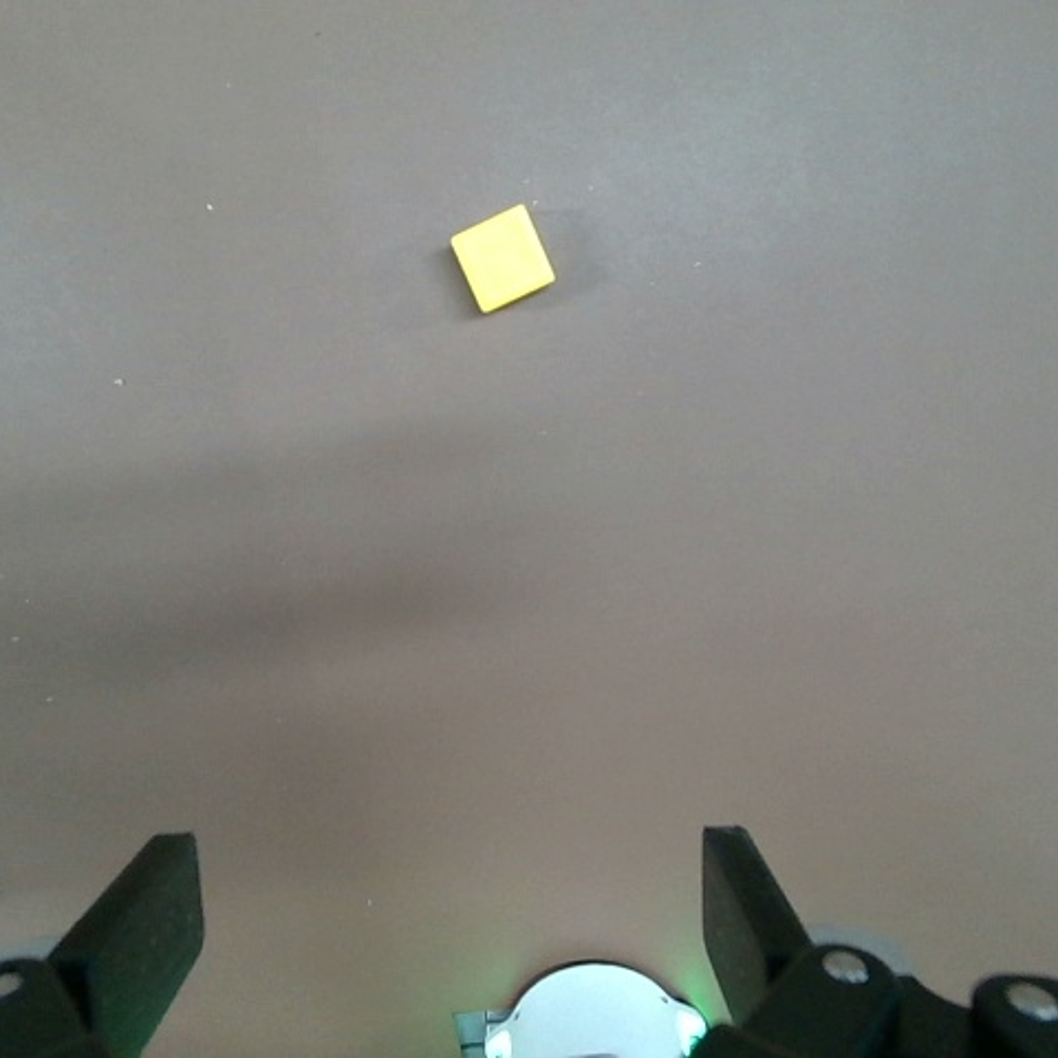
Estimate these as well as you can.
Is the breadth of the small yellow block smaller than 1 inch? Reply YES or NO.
NO

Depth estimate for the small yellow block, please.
20.5 inches

